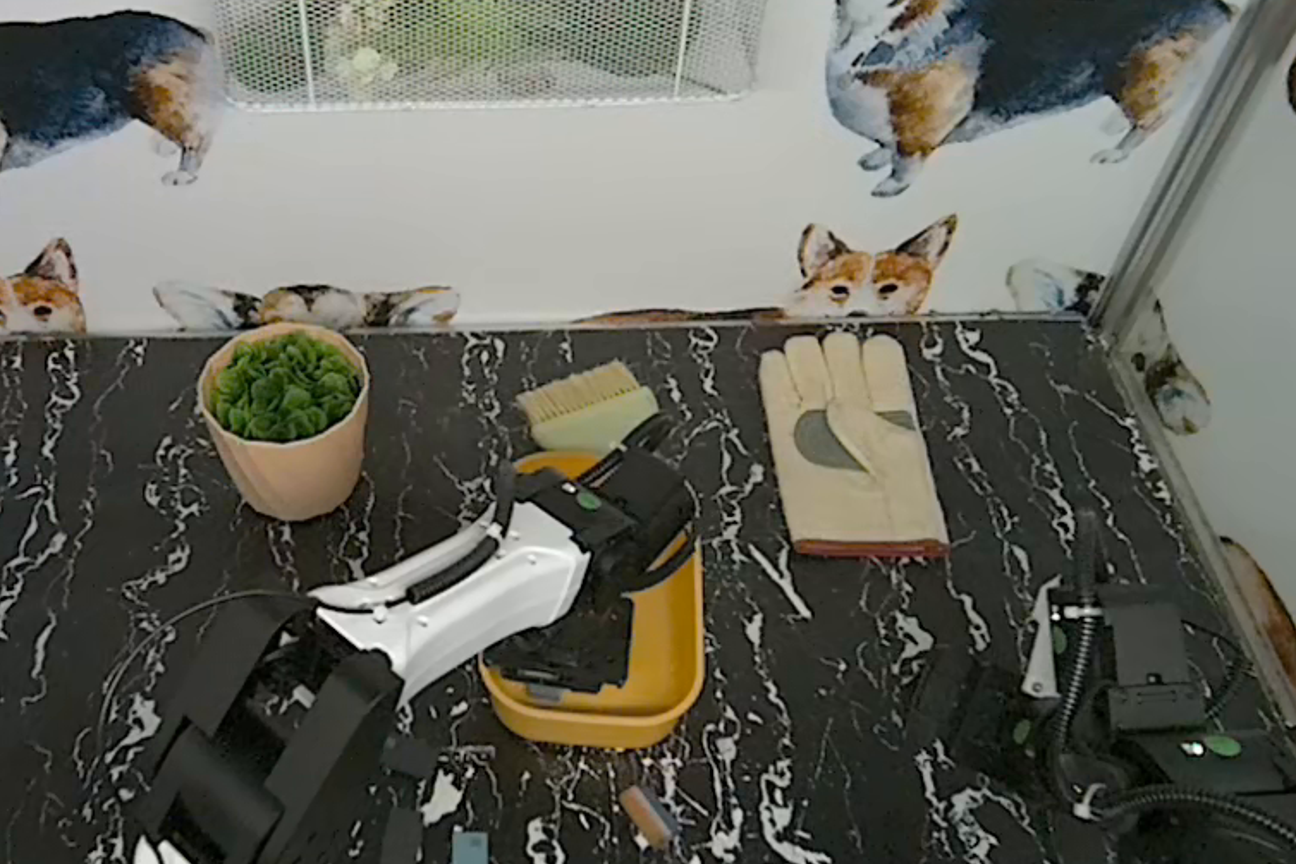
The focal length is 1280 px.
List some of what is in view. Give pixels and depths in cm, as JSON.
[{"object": "brown eraser", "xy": [641, 811], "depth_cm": 92.3}, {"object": "beige work glove", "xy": [844, 407], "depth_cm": 116.0}]
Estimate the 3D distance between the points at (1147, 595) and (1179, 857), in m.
0.139
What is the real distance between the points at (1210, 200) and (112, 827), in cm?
105.3
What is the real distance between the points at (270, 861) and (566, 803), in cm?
39.6
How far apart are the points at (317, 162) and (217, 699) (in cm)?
65.7
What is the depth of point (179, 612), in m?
1.050
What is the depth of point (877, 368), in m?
1.199
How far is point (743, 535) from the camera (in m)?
1.093
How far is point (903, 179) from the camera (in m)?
1.160
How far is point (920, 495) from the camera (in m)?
1.103
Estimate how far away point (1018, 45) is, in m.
1.064
